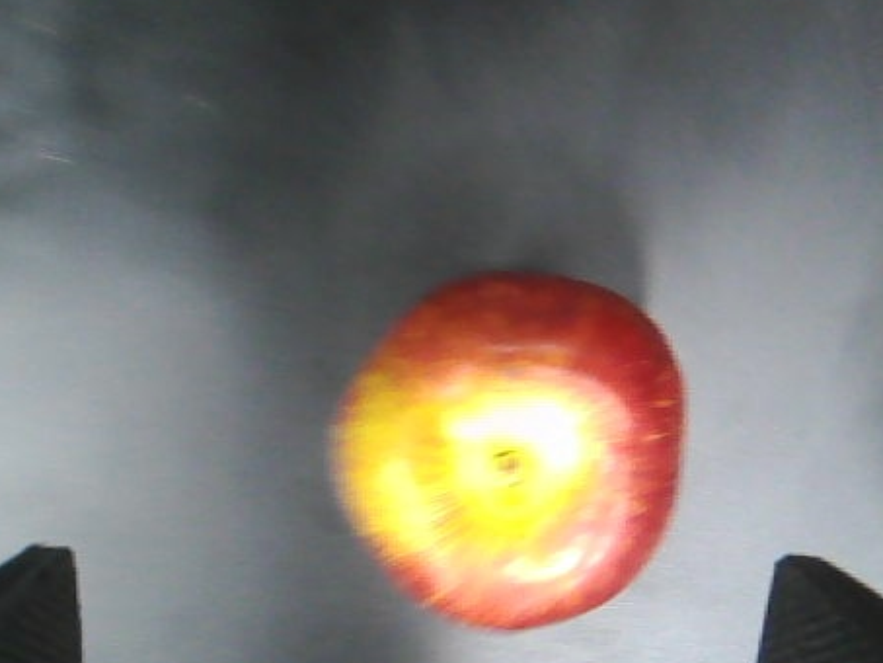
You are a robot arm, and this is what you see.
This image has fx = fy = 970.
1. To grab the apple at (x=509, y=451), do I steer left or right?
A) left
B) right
B)
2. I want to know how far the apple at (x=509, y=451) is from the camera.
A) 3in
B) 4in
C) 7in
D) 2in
C)
